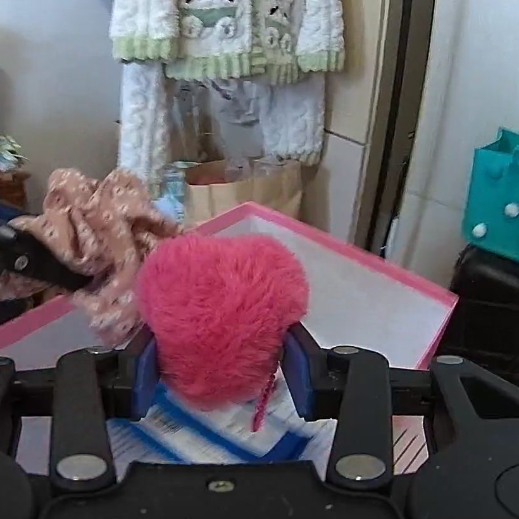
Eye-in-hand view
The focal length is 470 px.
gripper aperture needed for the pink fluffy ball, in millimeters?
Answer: about 47 mm
